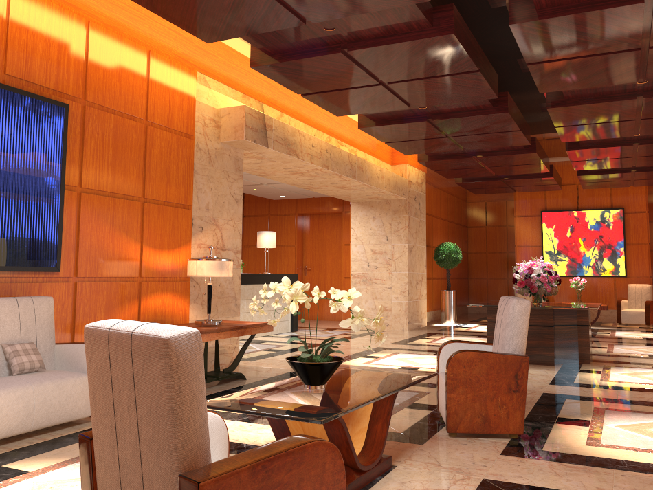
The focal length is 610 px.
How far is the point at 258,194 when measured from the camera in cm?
1370

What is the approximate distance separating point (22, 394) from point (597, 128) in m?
8.04

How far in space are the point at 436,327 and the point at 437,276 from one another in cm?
264

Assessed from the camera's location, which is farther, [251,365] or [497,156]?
[497,156]

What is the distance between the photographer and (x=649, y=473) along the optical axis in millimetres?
3530

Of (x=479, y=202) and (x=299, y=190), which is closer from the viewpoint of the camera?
(x=299, y=190)

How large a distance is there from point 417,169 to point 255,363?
23.4 ft

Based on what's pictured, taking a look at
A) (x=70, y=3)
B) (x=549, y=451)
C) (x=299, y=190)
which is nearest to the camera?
(x=549, y=451)

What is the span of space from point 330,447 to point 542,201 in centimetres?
1532

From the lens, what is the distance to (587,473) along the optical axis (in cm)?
352

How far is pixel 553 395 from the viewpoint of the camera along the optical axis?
5.81 meters

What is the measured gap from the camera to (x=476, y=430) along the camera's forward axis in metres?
4.24

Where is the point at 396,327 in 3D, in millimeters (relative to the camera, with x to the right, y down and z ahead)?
(1469, 1713, 12763)

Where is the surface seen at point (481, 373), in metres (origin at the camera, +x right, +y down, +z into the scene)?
(1.07, 0.89, 4.25)

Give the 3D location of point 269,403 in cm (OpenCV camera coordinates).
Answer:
(-28, 77, 303)

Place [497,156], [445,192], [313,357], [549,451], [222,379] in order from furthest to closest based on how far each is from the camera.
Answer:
[445,192] > [497,156] > [222,379] > [549,451] > [313,357]

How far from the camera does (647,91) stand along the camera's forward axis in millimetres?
7241

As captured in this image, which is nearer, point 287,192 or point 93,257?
point 93,257

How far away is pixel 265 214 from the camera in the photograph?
15879 millimetres

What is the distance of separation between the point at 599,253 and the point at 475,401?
12600 millimetres

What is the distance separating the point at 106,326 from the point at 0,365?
299cm

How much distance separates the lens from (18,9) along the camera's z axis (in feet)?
16.0

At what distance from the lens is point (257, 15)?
16.5ft
